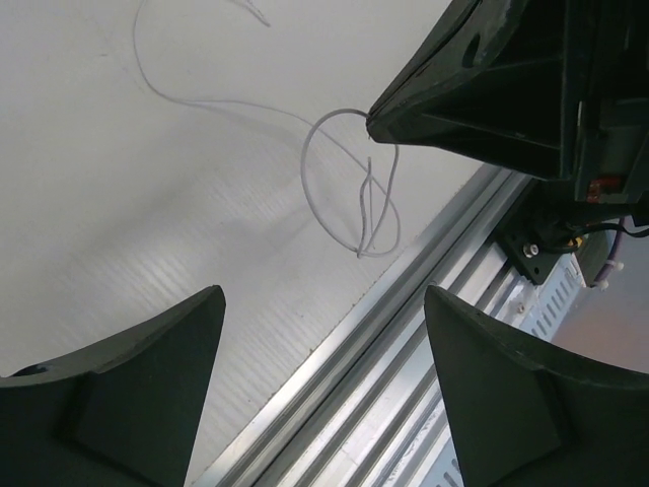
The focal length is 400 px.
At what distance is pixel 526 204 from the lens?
370 millimetres

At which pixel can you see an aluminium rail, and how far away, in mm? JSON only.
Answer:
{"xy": [406, 304], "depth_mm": 306}

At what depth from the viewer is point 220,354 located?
237 mm

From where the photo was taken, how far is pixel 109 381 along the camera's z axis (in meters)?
0.074

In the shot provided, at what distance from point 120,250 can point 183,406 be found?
0.464ft

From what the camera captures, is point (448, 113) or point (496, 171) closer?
point (448, 113)

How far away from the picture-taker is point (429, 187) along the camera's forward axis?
0.332 meters

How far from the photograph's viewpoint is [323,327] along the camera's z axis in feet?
0.888

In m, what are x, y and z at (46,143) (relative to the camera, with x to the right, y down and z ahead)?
(-0.152, -0.057, 0.213)

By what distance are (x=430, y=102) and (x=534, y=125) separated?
3.4 cm

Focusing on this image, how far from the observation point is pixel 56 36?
22.3cm

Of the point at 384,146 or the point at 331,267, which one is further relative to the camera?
the point at 384,146

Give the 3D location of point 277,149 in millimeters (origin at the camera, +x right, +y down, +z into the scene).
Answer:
(-34, -69, 274)

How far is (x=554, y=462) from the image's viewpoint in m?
0.067

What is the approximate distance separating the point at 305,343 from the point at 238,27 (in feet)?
0.728

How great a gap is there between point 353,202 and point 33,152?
197mm

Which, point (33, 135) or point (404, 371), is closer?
point (33, 135)

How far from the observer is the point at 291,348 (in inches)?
10.14
